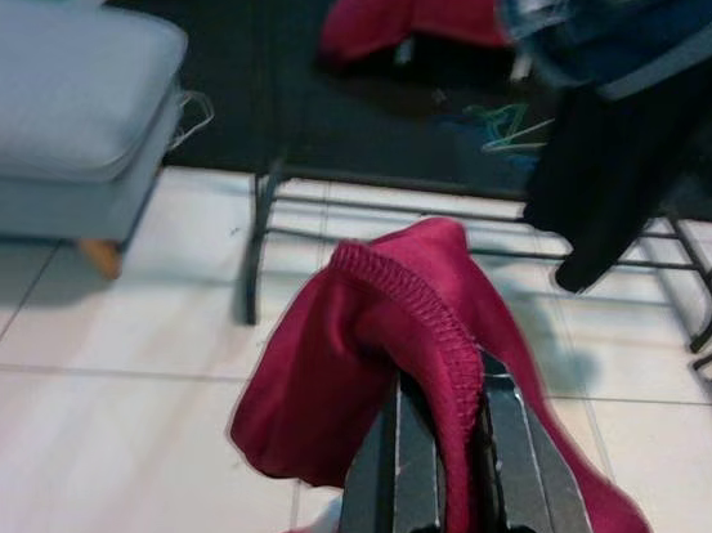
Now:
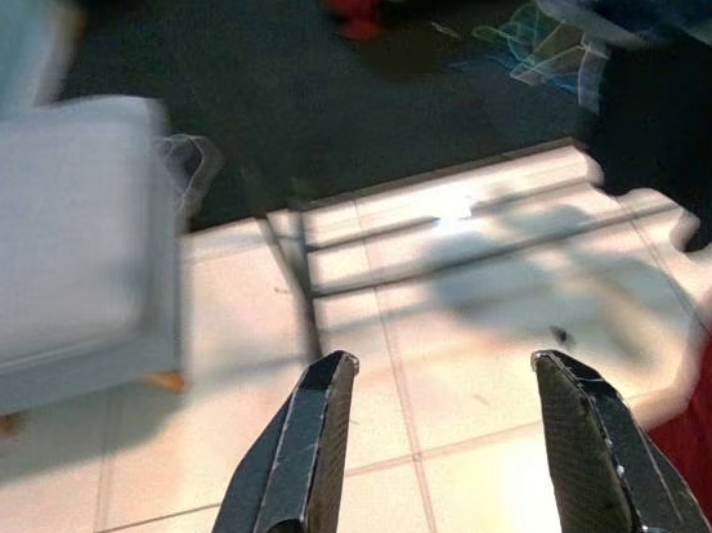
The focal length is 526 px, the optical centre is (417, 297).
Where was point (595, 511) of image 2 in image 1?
on the gripper
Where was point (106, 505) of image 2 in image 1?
[2, 344]
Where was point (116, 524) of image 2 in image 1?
[3, 361]
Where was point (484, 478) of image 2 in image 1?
hidden
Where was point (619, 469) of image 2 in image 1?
on the gripper
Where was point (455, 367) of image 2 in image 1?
hidden
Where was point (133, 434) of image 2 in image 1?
[51, 296]
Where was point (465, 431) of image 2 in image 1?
hidden
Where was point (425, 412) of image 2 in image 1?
hidden
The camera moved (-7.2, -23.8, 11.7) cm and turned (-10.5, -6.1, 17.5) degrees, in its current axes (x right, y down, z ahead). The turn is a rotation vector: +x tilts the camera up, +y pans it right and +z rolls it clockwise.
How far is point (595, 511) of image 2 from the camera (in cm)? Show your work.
Match in image 1: it moves with the camera, so can't triangulate
Depth by eye ≈ 7.8 cm
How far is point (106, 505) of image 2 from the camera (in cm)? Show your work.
Match in image 1: (2, 344)
Lens distortion: small
Corrected for the turn = (2, 344) rotated by (10.5, 6.1, -17.5) degrees = (108, 353)
Disparity in y = 353 - 505 = -152 px
Pixels from centre = 353 - 297 = 56 px
Depth = (focal length × move down - pixels from centre × move ahead) / disparity = (526 × (-23.8) - 56 × 11.7) / (-152) = (-12518.8 - 655.2) / (-152) = -13174 / (-152) = 86.7 cm
